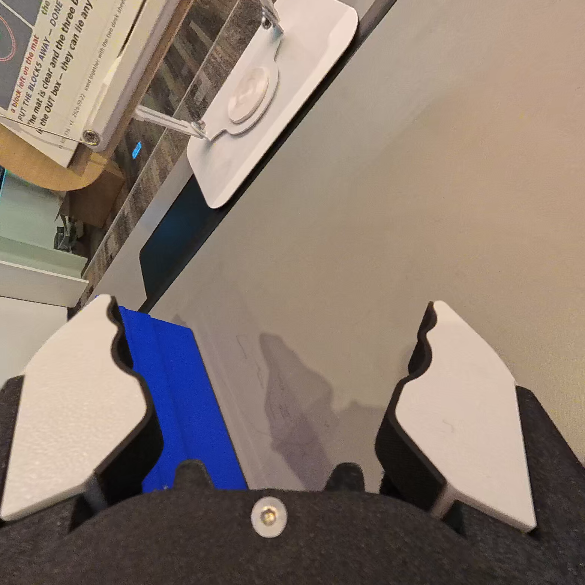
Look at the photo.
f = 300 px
Question: Say whether the spot at <158, 109> sits closer to the lens than the spot at <395, 377> does. Reply YES or NO.
Answer: NO

Question: What depth does the camera see the spot at <381, 326> at? (in cm) Number only.
Answer: 20.1

Question: I'm trying to figure out if the spot at <420, 475> or the spot at <109, 185> is closer to the camera. Which?
Answer: spot at <420, 475>

Question: Is the spot at <138, 293> further back in the scene than the spot at <572, 98>? Reply YES or NO.
Answer: YES

Question: Distance from the spot at <109, 185> to the spot at <158, 109>? (in cm) Number only.
Answer: 83.3

